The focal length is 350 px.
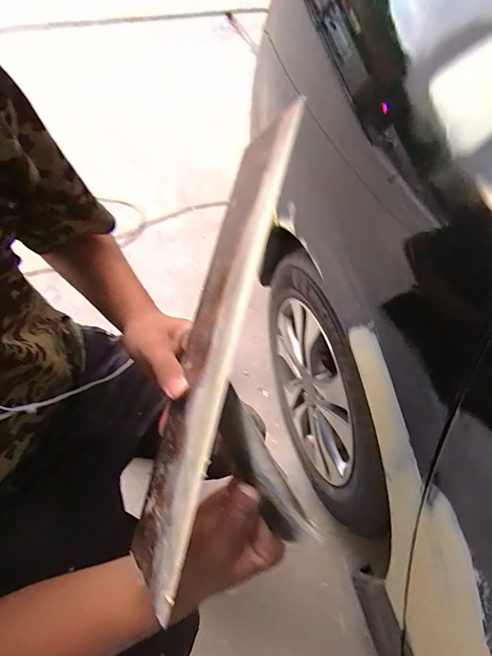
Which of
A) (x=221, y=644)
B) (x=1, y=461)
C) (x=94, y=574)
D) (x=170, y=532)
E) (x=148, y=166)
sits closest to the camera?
(x=170, y=532)

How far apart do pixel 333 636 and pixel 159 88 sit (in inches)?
85.18

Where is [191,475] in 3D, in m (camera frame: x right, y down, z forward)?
(-0.036, 0.097, 0.227)

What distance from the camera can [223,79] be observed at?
185.0cm

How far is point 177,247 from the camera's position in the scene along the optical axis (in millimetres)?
1411

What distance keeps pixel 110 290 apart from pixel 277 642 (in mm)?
953

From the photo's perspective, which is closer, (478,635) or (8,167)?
(8,167)

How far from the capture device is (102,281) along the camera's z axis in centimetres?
37.8

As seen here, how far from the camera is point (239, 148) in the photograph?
1.517 meters

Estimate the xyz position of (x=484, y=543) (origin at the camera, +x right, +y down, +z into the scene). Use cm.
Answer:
(21.4, 19.3, 30.9)

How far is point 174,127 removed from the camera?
5.410 feet

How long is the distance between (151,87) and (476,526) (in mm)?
2004

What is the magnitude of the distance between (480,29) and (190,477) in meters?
0.479

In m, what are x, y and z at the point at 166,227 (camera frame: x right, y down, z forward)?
(-0.333, -0.421, 1.440)

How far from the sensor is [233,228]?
0.294 metres

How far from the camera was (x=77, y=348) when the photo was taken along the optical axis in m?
0.528

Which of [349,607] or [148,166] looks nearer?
[349,607]

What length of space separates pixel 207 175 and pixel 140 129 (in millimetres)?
407

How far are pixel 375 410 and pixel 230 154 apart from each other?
1.429m

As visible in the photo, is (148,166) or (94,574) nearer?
(94,574)

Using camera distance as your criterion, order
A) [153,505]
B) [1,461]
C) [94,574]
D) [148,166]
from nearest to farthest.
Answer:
[153,505]
[94,574]
[1,461]
[148,166]

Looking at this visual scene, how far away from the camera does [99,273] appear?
1.246ft

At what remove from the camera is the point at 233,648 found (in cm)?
82.6
